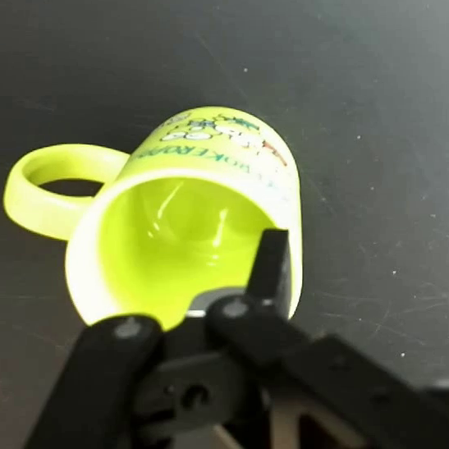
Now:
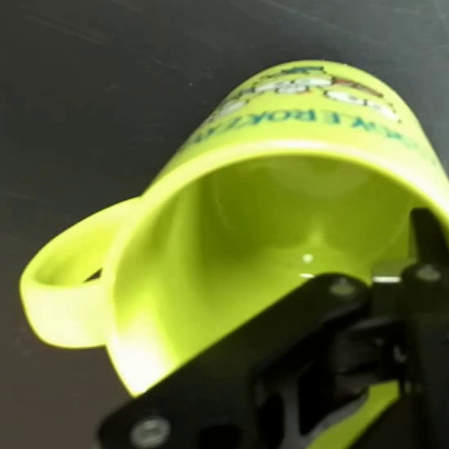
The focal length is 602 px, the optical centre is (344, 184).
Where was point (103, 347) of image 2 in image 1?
hidden
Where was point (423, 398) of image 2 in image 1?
on the gripper
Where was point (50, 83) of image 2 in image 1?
out of view
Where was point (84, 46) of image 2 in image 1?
hidden
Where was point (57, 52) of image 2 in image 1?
out of view
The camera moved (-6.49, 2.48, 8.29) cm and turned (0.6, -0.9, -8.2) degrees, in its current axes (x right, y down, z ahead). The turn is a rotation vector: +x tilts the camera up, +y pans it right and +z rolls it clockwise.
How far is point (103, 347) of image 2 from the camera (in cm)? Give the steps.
In image 1: hidden, so can't triangulate
Depth by eye ≈ 26.6 cm
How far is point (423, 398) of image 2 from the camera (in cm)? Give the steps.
In image 1: it moves with the camera, so can't triangulate
Depth by eye ≈ 8.6 cm
